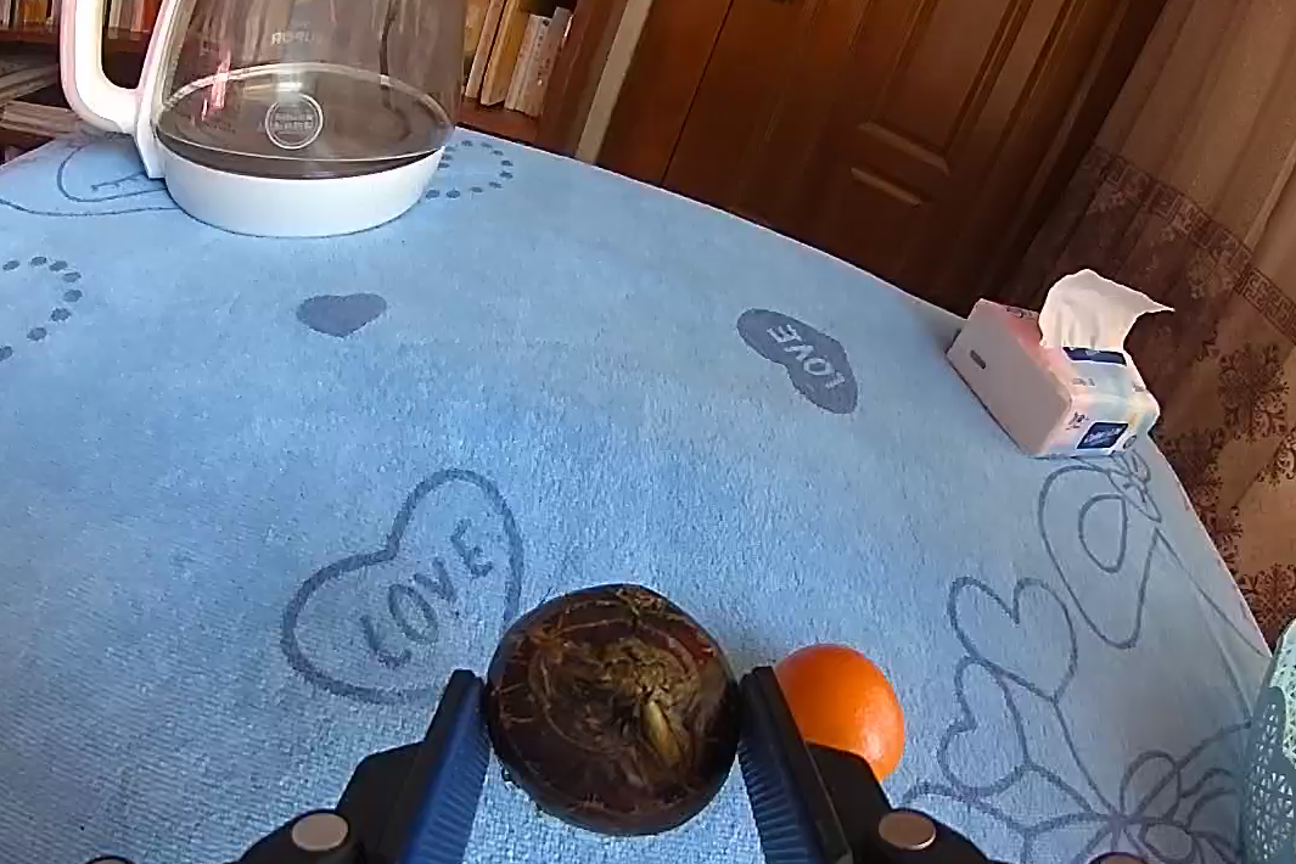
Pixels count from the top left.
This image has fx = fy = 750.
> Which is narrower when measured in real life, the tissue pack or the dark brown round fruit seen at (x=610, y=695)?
The dark brown round fruit
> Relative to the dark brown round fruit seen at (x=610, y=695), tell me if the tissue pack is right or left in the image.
Right
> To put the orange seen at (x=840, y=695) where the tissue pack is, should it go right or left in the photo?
Right
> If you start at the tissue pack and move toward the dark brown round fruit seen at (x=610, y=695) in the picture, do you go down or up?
Down
